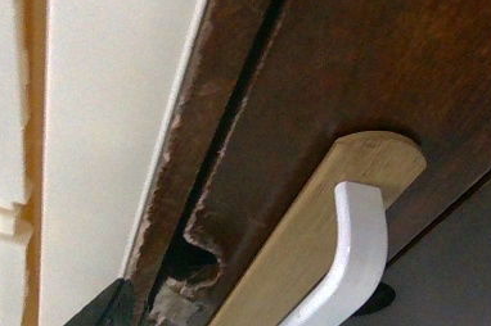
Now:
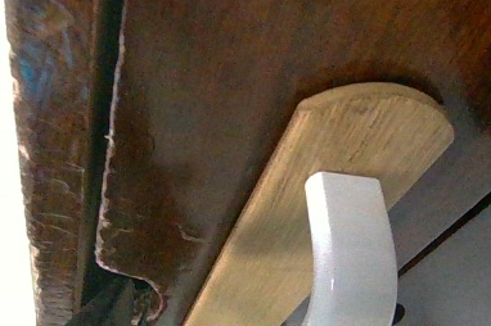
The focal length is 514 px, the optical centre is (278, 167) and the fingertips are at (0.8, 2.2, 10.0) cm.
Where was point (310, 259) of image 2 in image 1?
[334, 236]
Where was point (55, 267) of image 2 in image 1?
[155, 238]
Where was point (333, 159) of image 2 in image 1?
[353, 174]
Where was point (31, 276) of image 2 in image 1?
[135, 244]
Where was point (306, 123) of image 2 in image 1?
[339, 151]
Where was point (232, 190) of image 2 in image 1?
[287, 190]
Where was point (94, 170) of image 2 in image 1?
[203, 172]
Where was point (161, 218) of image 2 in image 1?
[237, 206]
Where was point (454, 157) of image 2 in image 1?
[427, 179]
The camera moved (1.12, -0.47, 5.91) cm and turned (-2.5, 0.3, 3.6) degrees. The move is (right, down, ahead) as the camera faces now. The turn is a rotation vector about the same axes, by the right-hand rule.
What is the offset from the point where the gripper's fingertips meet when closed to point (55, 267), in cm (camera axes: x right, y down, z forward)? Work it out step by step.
Match in image 1: (155, 238)
Lens distortion: small
Corrected for the turn = (155, 238) rotated by (2.5, -0.3, -3.6) degrees = (157, 223)
Disparity in x = 157 − 55 = 102 px
Pixels from centre = 157 − 278 = -121 px
Depth = (focal length × move right − pixels from centre × move ahead) / disparity = (514 × 1.12 − (-121) × 5.91) / 102 = (575.68 − (-715.11)) / 102 = 1290.79 / 102 = 12.7 cm
Right of the camera = (x − centre x) × depth / focal length = (55 − 278) × 12.7 / 514 = -5.5 cm
Down from the camera = (y − centre y) × depth / focal length = (267 − 167) × 12.7 / 514 = 2.5 cm
Offset = (right, down, depth) − fingertips = (-5.5, 2.5, 12.7) − (0.8, 2.2, 10.0) = (-6.3, 0.3, 2.7) cm
Between the fingers? no
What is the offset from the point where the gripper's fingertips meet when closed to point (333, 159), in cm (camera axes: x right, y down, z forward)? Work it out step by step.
Match in image 1: (353, 174)
Lens distortion: small
Corrected for the turn = (353, 174) rotated by (2.5, -0.3, -3.6) degrees = (350, 147)
Disparity in x = 350 − 333 = 17 px
Pixels from centre = 350 − 278 = 72 px
Depth = (focal length × move right − pixels from centre × move ahead) / disparity = (514 × 1.12 − 72 × 5.91) / 17 = (575.68 − 425.52) / 17 = 150.16 / 17 = 8.8 cm
Right of the camera = (x − centre x) × depth / focal length = (333 − 278) × 8.8 / 514 = 0.9 cm
Down from the camera = (y − centre y) × depth / focal length = (159 − 167) × 8.8 / 514 = -0.1 cm
Offset = (right, down, depth) − fingertips = (0.9, -0.1, 8.8) − (0.8, 2.2, 10.0) = (0.1, -2.3, -1.2) cm
Between the fingers? no
